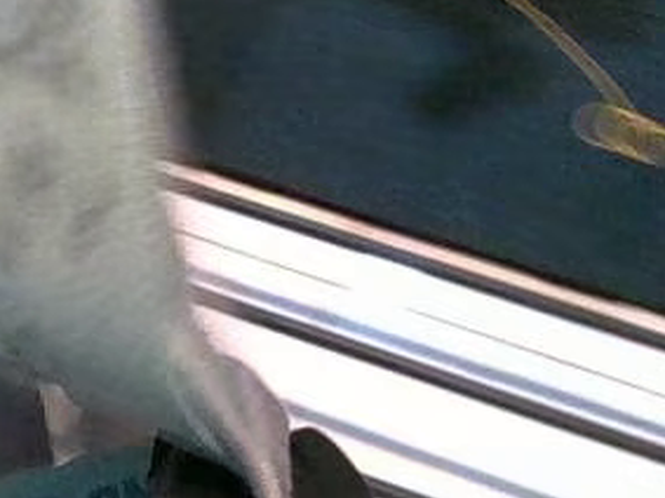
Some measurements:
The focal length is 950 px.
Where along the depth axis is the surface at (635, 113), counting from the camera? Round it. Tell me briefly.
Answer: The surface at (635, 113) is at a depth of 42 inches.
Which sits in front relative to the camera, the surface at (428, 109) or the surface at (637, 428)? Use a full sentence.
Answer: Between the surface at (428, 109) and the surface at (637, 428), the lens is nearest to the surface at (637, 428).
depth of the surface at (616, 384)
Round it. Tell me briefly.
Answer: The scene depth at the surface at (616, 384) is 34 inches.
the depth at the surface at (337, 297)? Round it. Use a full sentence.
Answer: The distance from the camera to the surface at (337, 297) is 34 inches.
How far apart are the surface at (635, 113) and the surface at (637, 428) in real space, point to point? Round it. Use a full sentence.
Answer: The surface at (635, 113) and the surface at (637, 428) are 14 inches apart.
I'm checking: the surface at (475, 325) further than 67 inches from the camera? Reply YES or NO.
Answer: NO
